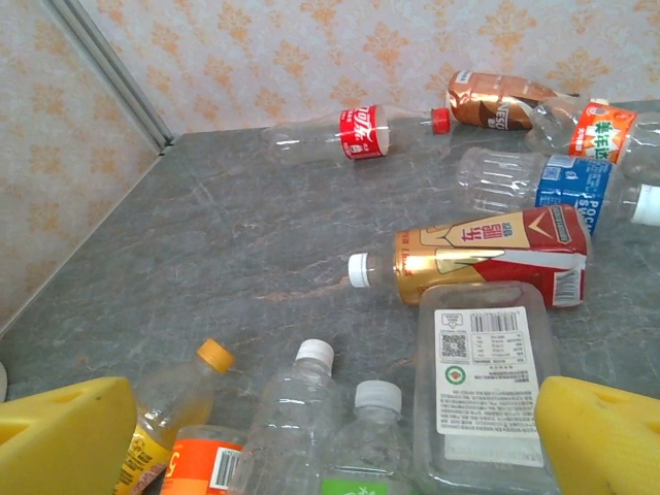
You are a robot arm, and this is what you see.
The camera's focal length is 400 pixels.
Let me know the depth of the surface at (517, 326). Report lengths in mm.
roughly 264 millimeters
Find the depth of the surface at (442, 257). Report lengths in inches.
roughly 12.1 inches
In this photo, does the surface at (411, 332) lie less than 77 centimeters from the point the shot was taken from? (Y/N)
Y
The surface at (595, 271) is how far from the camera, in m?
roughly 0.326 meters
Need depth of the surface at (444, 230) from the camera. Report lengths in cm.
roughly 31.9 centimeters
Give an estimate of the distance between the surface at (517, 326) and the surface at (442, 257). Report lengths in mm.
roughly 72 millimeters
